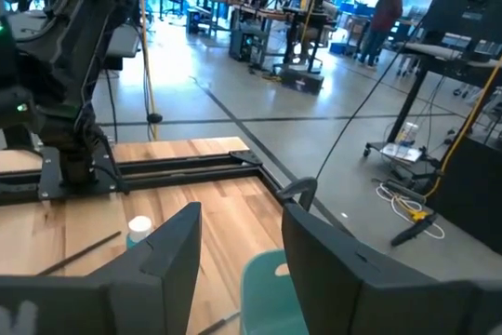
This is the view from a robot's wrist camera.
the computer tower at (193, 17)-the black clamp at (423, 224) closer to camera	black clamp
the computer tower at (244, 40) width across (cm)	49.6
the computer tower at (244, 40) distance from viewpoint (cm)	509.3
